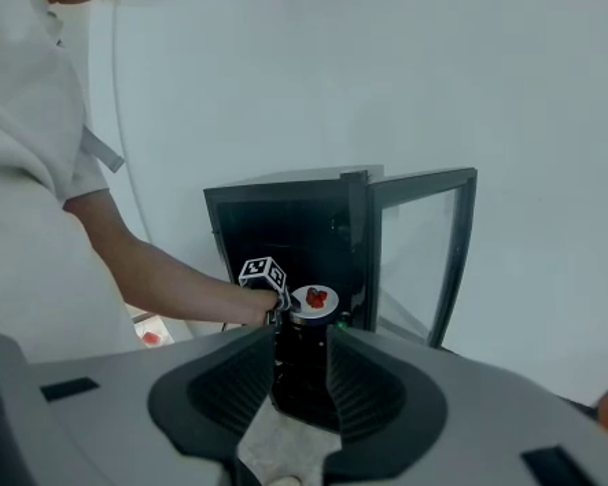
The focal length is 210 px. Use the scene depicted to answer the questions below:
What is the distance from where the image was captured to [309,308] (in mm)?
606

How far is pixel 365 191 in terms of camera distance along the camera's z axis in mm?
274

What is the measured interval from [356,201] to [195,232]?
0.80 metres

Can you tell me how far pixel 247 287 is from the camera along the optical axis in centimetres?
44.3

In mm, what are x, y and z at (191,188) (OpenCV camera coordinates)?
(-478, -225, 798)

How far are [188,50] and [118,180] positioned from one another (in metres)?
0.61

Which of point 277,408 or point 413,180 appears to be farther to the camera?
point 277,408

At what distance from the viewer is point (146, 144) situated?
2.091 feet

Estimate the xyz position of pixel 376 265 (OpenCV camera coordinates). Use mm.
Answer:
(113, 36, 312)

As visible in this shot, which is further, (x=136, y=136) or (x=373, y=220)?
(x=136, y=136)

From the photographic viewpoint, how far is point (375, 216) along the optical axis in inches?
11.13

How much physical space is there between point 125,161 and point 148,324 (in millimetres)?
811

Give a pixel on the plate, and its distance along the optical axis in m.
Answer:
[314,299], 0.627 m

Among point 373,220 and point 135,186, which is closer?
point 373,220

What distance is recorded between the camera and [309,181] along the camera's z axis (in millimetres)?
354

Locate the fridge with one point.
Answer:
[276, 223]

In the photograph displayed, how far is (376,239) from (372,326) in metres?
0.17

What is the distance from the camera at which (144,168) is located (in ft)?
2.17

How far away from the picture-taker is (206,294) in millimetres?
370
